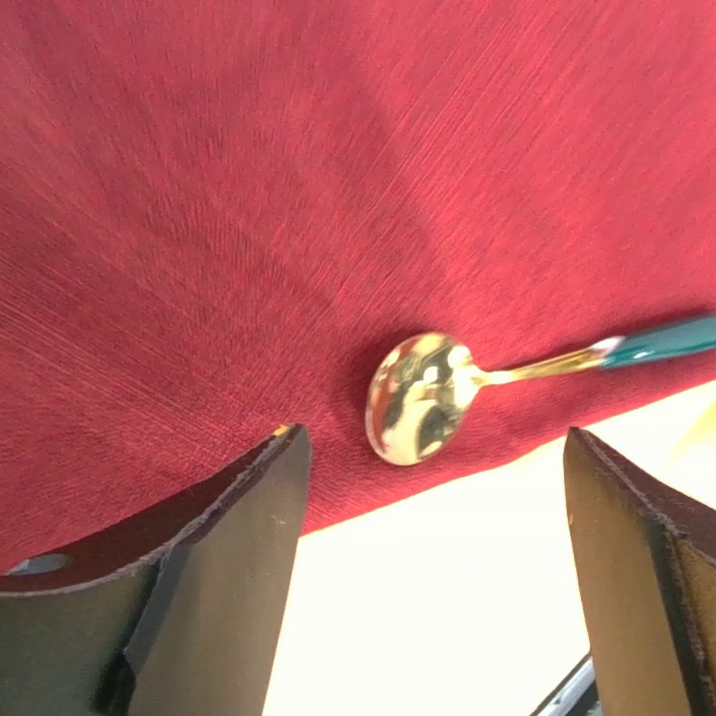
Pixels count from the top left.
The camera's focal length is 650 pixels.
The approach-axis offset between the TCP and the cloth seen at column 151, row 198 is 4.4 centimetres.
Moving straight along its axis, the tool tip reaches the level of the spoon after 4.3 centimetres.
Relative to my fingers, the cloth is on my left.
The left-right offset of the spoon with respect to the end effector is 0.3 centimetres to the left.
